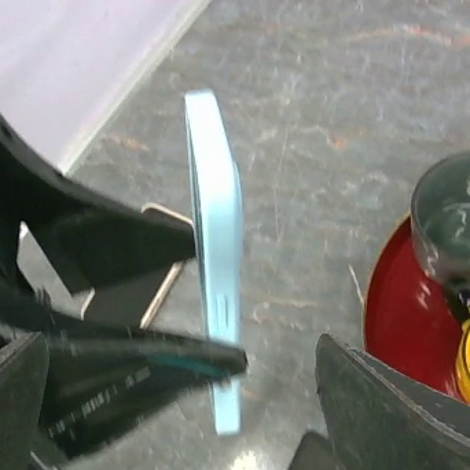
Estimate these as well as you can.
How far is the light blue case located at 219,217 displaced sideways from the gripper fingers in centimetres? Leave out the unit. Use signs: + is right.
+1.3
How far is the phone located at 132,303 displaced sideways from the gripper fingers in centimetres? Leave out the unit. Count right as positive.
-5.3
